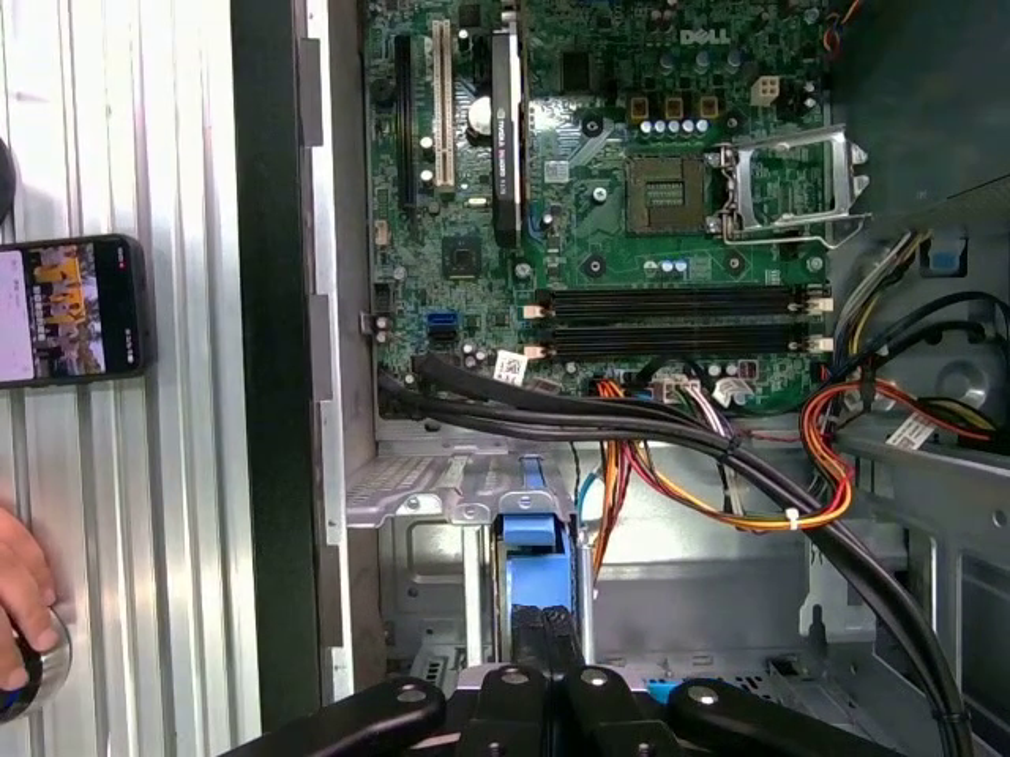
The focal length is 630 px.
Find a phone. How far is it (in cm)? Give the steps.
Location: (70, 308)
Opposite edges: (65, 239), (78, 382)
Apparent size = √((78 - 65)² + (382 - 239)²) = 144 px
Physical size ≈ 7.9 cm
Depth = focal length × physical size / apparent size = 630 × 7.9 / 144 = 34.6 cm
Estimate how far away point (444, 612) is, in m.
0.356
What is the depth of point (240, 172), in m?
0.180
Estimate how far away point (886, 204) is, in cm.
29.2
